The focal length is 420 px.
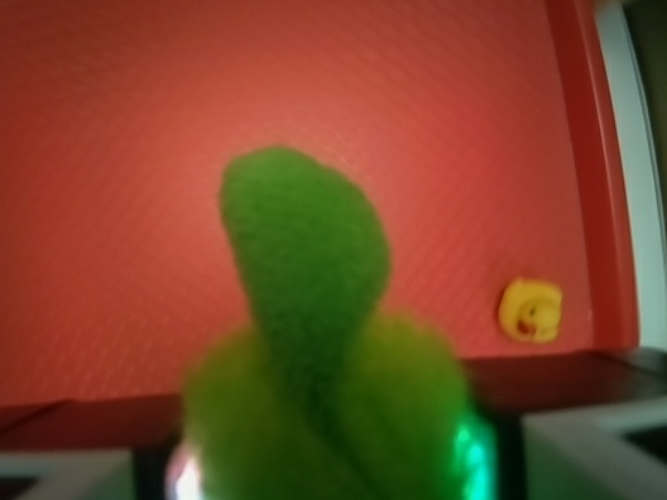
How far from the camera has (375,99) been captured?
21.3 centimetres

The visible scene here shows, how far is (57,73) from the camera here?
0.196 m

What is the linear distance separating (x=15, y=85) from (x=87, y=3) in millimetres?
54

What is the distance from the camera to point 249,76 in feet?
0.678

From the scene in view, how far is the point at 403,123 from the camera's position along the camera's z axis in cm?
21.5

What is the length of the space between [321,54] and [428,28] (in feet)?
0.190

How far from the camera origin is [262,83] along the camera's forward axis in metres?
0.207

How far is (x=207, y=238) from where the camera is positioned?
0.203 meters

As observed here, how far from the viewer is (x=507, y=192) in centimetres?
22.0

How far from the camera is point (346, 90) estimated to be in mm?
211

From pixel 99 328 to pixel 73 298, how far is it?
19 millimetres

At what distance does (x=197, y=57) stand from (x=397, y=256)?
0.140 meters

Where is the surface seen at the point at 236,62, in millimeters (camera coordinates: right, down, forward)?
(-47, -92, 206)

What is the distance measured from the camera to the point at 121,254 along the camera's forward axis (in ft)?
0.652

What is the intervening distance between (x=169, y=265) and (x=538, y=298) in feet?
0.609

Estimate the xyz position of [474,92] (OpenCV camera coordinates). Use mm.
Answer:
(73, -82, 219)

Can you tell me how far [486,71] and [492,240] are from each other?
0.089 metres

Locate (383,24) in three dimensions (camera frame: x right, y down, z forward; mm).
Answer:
(25, -115, 214)
